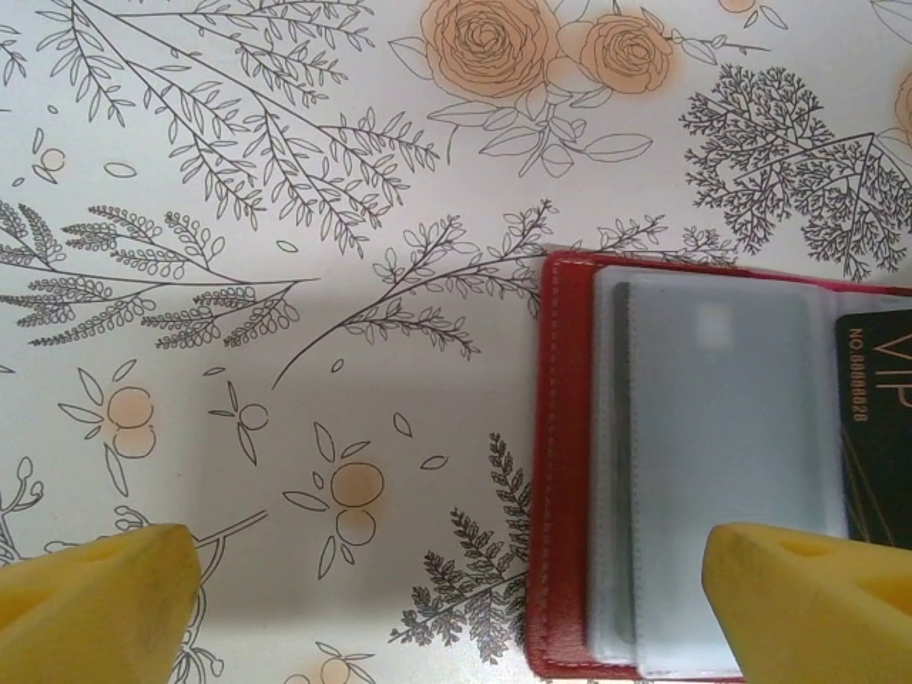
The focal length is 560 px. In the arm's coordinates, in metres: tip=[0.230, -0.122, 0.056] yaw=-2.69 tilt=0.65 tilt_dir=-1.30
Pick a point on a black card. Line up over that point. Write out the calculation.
Black card: pixel (877, 428)
Where the gripper would land: (446, 515)
Error right in the image ≈ 0.109 m
Error up in the image ≈ 0.021 m
Image right, in the arm's axes = (cos(yaw), sin(yaw)) = (cos(-2.69), sin(-2.69)) = (-0.900, -0.436)
Image up, in the arm's axes = (-sin(yaw), cos(yaw)) = (0.436, -0.900)
Move = error right × image right + error up × image up = 0.109 × (-0.900, -0.436) + 0.021 × (0.436, -0.900) = (-0.089, -0.066) m
New position = tip + move = (0.230, -0.122) + (-0.089, -0.066) = (0.141, -0.188) m
Distance to move = √((-0.089)² + (-0.066)²) = 0.111 m
Lined up before moving (within 0.02 m)? 0.111 ≥ 0.02, so no
